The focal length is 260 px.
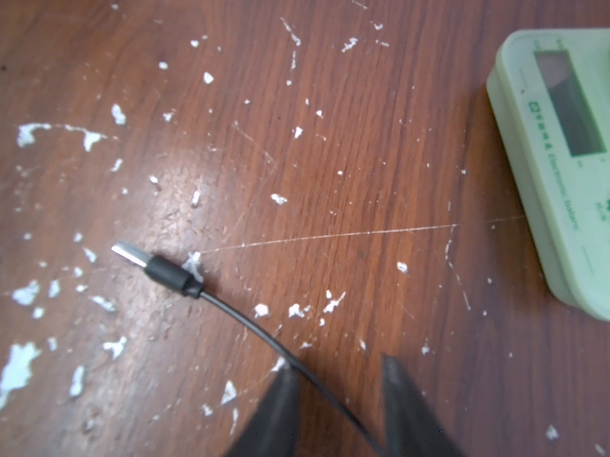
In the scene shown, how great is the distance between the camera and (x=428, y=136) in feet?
0.417

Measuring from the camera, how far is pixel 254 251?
11.4 cm

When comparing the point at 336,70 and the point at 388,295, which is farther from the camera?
the point at 336,70

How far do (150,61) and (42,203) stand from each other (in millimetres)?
75

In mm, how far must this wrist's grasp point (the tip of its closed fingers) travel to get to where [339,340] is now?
14

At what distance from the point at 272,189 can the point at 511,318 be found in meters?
0.123

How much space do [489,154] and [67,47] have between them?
212 millimetres

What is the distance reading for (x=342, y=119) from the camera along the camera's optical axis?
0.129 meters

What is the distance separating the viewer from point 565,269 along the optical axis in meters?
0.097

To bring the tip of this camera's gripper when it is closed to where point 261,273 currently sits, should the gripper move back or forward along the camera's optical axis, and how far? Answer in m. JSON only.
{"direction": "forward", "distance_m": 0.018}

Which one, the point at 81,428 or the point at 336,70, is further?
the point at 336,70

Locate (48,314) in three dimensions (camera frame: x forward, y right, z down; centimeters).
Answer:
(10.9, -9.6, 3.1)

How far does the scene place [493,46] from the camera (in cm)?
14.0

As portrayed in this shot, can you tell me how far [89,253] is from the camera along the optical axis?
0.114 m

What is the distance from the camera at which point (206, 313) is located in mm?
108

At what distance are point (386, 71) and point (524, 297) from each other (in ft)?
0.417

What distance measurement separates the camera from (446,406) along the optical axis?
0.100 meters

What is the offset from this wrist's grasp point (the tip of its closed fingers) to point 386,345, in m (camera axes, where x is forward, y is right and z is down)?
(0.010, 0.023, -0.005)

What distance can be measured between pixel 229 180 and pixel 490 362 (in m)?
0.138

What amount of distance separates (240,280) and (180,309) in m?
0.025

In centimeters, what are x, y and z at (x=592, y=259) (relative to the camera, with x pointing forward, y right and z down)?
(9.4, 12.0, 1.2)

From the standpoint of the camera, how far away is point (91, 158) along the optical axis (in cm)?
12.3

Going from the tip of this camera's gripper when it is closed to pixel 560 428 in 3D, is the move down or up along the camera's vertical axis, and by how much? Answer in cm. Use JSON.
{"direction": "down", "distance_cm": 3.0}

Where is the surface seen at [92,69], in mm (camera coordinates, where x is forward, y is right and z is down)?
(132, -98, -69)

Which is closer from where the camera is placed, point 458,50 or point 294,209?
point 294,209
